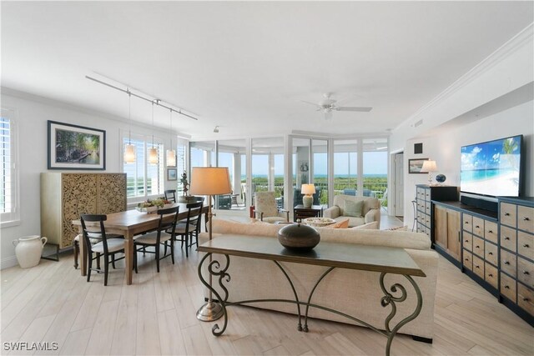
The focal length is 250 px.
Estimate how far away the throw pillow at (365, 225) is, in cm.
255.5
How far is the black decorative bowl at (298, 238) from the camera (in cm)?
192.3
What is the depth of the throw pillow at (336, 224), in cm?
304.5
